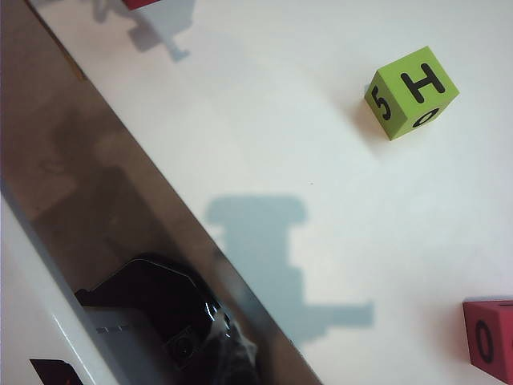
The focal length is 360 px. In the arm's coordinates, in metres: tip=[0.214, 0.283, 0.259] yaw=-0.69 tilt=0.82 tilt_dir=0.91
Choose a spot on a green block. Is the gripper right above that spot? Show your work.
Green block: pixel (410, 90)
Spot straight below the gripper: (261, 304)
Offset right in the image ≈ 0.124 m
Offset up in the image ≈ 0.176 m
Image right, in the arm's axes = (cos(yaw), sin(yaw)) = (cos(-0.69), sin(-0.69)) = (0.771, -0.637)
Image up, in the arm's axes = (-sin(yaw), cos(yaw)) = (0.637, 0.771)
Move = offset right × image right + offset up × image up = 0.124 × (0.771, -0.637) + 0.176 × (0.637, 0.771) = (0.208, 0.057) m
Target = tip + move = (0.214, 0.283) + (0.208, 0.057) = (0.422, 0.340) m
Length of the move = √(0.208² + 0.057²) = 0.216 m
Lined up (within 0.02 m)? 0.216 ≥ 0.02, so no
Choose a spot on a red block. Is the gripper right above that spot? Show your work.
Red block: pixel (489, 318)
Spot straight below the gripper: (261, 304)
Offset right in the image ≈ 0.173 m
Offset up in the image ≈ -0.005 m
Image right, in the arm's axes = (cos(yaw), sin(yaw)) = (cos(-0.69), sin(-0.69)) = (0.771, -0.637)
Image up, in the arm's axes = (-sin(yaw), cos(yaw)) = (0.637, 0.771)
Move = offset right × image right + offset up × image up = 0.173 × (0.771, -0.637) + (-0.005) × (0.637, 0.771) = (0.130, -0.114) m
Target = tip + move = (0.214, 0.283) + (0.130, -0.114) = (0.344, 0.169) m
Length of the move = √(0.130² + (-0.114)²) = 0.173 m
Lined up (within 0.02 m)? 0.173 ≥ 0.02, so no
